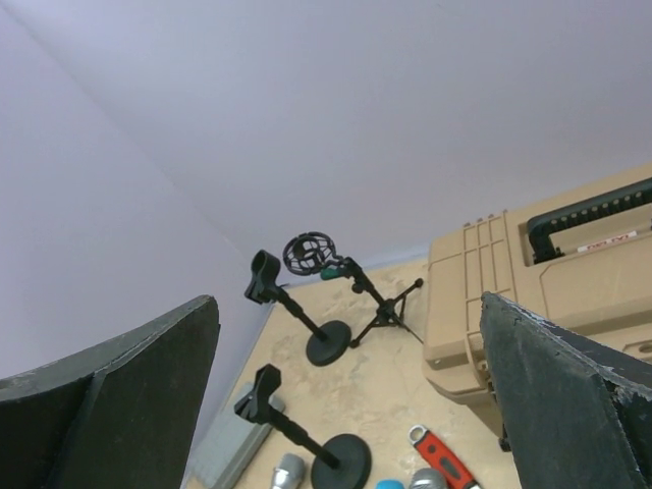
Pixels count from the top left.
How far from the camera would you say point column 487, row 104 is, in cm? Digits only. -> 70.5
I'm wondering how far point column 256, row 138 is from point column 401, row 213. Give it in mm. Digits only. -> 340
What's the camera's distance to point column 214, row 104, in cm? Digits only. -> 89.8
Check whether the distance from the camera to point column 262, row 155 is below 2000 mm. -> Yep.
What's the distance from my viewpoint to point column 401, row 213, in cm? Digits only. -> 93.1
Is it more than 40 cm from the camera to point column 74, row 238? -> Yep.
